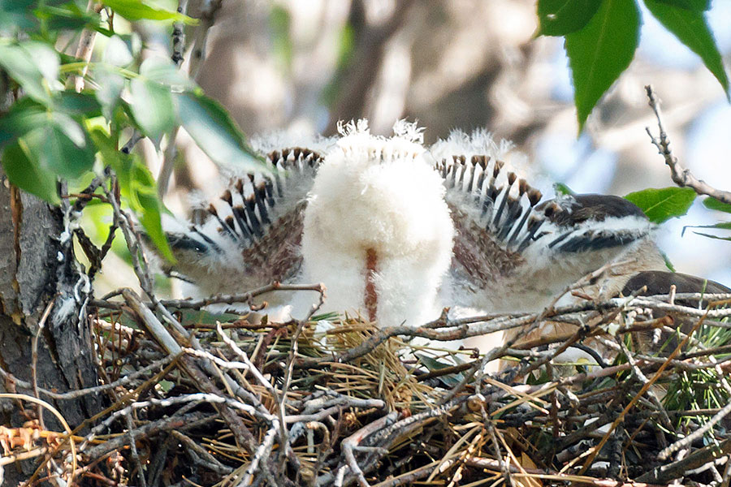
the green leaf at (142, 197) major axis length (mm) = 100
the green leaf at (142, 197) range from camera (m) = 0.80
